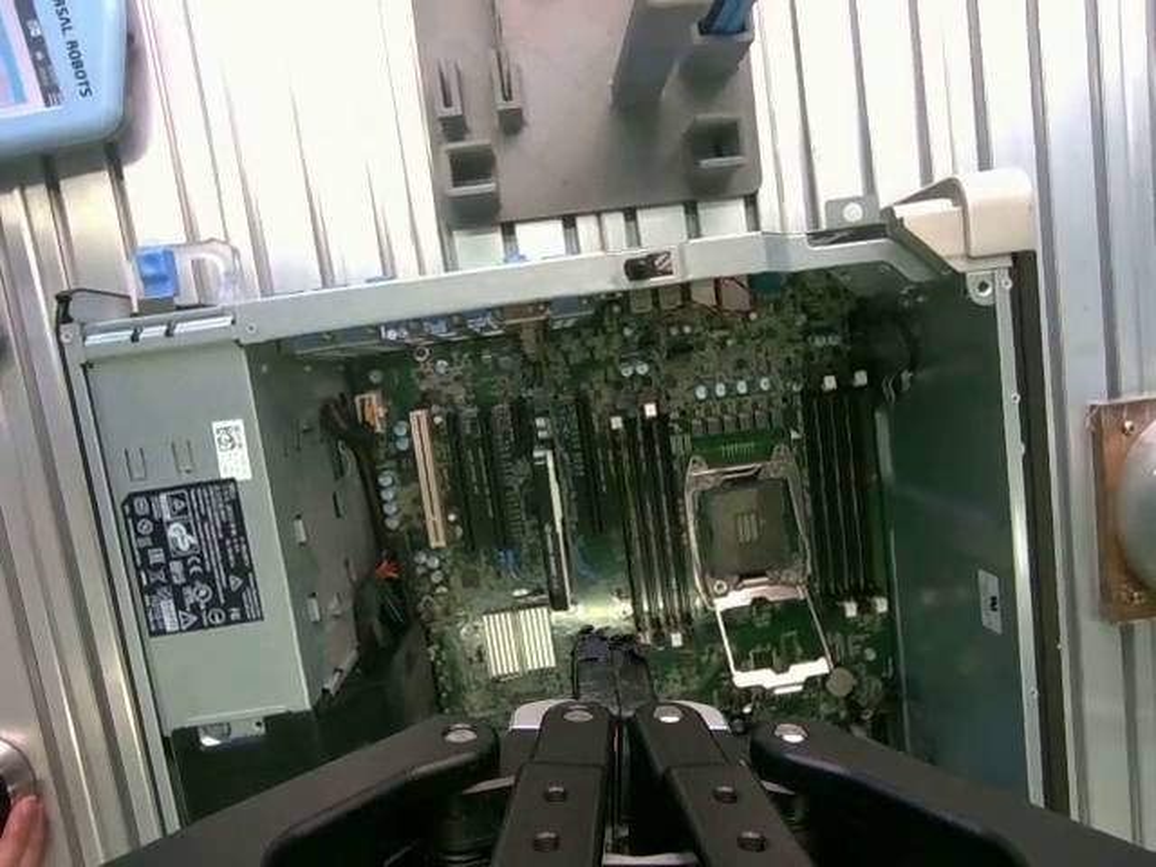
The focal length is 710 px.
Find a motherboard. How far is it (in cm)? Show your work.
Position in the image: (627, 474)
Endpoints: (380, 539), (879, 501)
Size in pixels = √((879 − 380)² + (539 − 501)²) = 500 px
True size ≈ 32.2 cm
Distance from the camera = focal length × true size / size in pixels = 710 × 32.2 / 500 = 45.7 cm
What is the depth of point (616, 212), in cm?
45.9
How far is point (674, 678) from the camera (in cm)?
46.9
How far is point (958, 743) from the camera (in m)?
0.40
